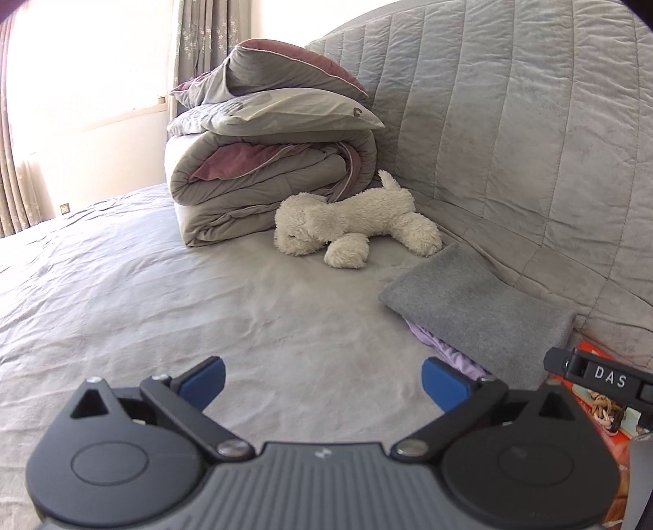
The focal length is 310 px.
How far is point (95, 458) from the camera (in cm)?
4.5
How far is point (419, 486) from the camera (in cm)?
4.8
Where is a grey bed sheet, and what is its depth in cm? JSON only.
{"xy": [103, 289], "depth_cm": 50.7}
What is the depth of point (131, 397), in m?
0.079
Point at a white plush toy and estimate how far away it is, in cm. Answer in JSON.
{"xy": [307, 223], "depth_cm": 54.4}
